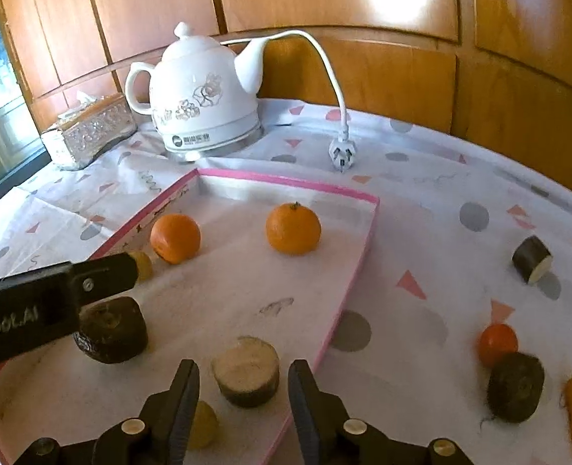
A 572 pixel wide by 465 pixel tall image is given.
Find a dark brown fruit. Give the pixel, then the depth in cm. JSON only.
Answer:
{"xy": [110, 323], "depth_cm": 15.9}

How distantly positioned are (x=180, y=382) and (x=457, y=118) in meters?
0.442

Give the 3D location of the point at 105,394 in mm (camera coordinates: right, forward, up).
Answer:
(-110, 146, -96)

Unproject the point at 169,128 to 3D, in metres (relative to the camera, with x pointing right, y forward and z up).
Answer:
(-0.151, 0.382, 0.147)

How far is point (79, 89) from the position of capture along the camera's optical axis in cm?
73.9

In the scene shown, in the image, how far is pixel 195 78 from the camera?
342 mm

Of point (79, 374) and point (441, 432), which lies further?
point (79, 374)

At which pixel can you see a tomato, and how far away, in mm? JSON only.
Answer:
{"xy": [498, 344], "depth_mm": 150}

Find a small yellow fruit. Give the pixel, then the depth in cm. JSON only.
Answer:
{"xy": [202, 425], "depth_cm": 11.8}

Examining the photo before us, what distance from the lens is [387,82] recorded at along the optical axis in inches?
15.18

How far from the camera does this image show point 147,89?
24.84 inches

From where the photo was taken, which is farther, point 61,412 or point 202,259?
point 202,259

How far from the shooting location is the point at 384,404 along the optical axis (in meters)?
0.143

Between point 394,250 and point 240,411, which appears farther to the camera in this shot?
point 394,250

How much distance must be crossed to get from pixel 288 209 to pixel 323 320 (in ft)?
0.269

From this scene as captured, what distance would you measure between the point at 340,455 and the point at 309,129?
437 millimetres

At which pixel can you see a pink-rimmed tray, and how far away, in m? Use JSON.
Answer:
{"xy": [300, 295], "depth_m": 0.202}

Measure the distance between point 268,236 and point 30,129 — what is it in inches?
170.24

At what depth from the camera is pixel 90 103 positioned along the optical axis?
1.599 feet

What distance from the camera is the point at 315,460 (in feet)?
0.217

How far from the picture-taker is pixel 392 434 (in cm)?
13.0
